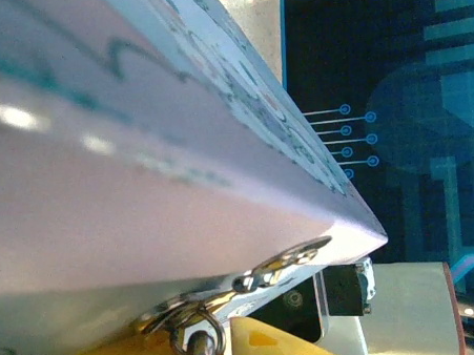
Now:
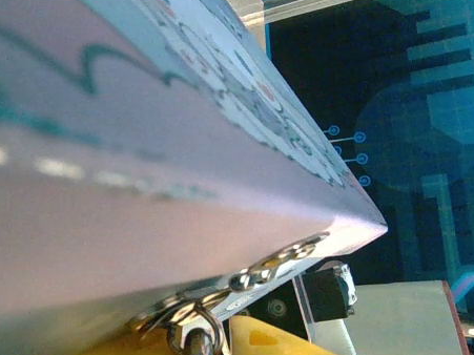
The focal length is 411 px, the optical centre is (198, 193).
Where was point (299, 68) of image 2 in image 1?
[312, 45]
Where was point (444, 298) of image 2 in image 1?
[443, 280]
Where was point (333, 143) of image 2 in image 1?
[344, 122]
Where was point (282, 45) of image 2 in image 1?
[296, 20]
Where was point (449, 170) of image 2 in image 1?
[457, 153]
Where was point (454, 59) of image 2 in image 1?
[471, 40]
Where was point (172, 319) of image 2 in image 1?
moved
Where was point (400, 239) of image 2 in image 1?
[405, 220]
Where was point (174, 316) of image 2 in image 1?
moved
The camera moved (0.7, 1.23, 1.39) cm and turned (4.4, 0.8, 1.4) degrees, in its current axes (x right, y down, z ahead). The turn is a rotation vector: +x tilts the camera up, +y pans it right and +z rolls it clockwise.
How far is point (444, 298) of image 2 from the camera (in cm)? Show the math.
Same point in image 1: (443, 280)
Lens distortion: small
With the camera's turn undone = (443, 280) rotated by (-4.4, -0.8, -1.4) degrees = (442, 307)
Parallax in y = 307 - 298 = 9 px, too small to triangulate
Depth: about 40.2 cm
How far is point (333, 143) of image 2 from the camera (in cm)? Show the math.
Same point in image 1: (344, 122)
Lens distortion: small
With the camera's turn undone = (344, 122) rotated by (-4.4, -0.8, -1.4) degrees = (335, 151)
Parallax in y = 151 - 143 = 8 px, too small to triangulate
Depth: about 68.7 cm
